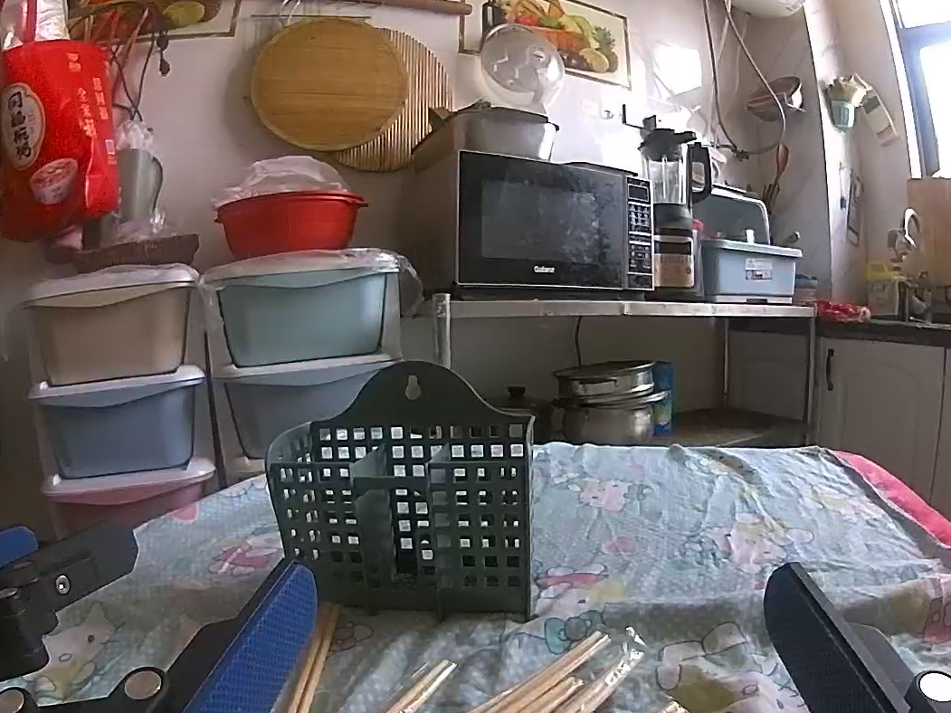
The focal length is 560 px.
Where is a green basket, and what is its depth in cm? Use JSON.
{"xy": [401, 499], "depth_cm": 33.5}
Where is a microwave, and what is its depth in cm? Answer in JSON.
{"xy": [481, 222], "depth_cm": 96.0}
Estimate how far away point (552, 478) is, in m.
0.634
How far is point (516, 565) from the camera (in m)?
0.339
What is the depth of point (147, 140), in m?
0.848
